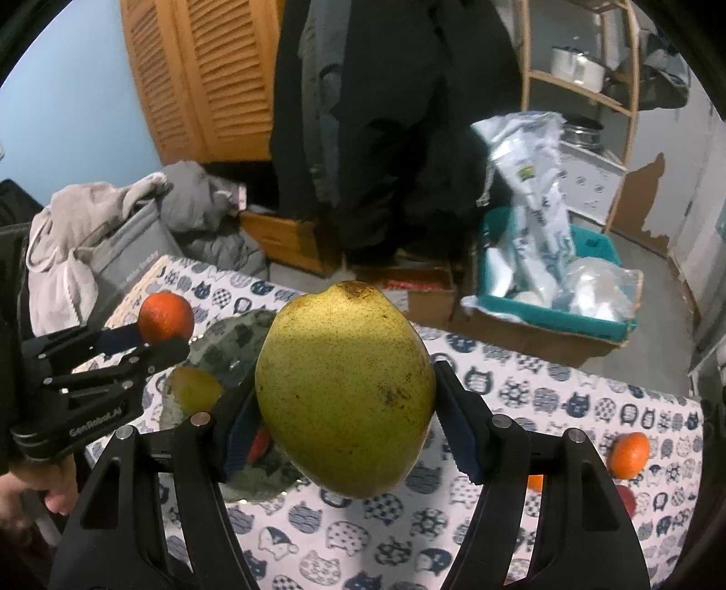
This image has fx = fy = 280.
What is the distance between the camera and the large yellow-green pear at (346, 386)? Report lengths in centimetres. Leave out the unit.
7.5
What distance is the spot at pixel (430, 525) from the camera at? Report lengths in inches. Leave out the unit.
8.0
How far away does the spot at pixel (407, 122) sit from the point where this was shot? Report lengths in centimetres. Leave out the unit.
38.7
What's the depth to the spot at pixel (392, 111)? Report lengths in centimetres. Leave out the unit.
37.2
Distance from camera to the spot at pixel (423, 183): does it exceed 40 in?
no
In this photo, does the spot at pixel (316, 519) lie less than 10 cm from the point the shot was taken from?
no
